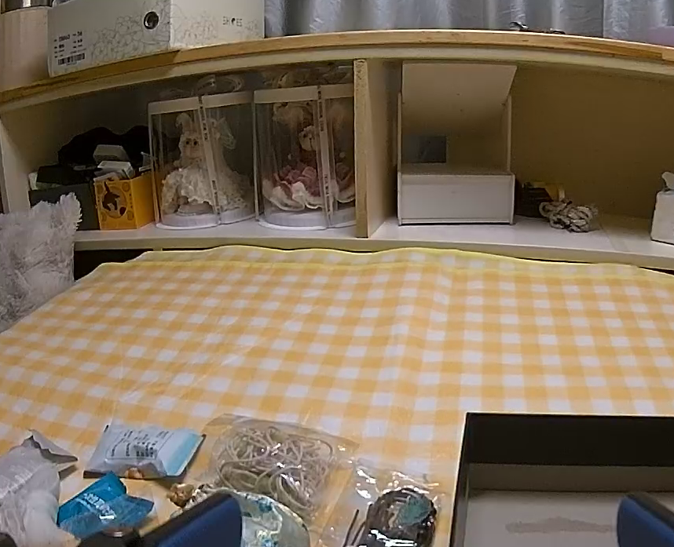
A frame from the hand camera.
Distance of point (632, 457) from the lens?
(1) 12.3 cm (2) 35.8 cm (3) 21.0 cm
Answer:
(2) 35.8 cm
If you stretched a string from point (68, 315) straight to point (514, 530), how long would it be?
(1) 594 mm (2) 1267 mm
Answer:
(1) 594 mm
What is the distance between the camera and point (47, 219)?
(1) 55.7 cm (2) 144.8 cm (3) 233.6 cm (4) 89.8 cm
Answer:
(4) 89.8 cm
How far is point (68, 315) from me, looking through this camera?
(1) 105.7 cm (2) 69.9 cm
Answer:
(2) 69.9 cm
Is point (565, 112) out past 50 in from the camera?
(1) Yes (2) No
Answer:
(2) No
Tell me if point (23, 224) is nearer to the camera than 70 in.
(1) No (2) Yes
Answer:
(2) Yes
